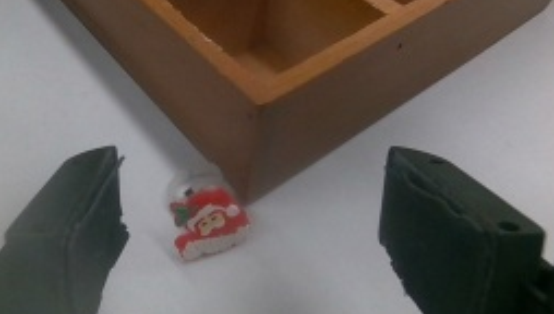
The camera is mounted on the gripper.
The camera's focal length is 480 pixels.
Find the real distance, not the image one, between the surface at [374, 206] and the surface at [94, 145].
4.2 inches
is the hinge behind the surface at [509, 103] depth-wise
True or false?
This photo doesn't show any hinge.
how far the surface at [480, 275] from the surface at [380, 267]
3.4 inches
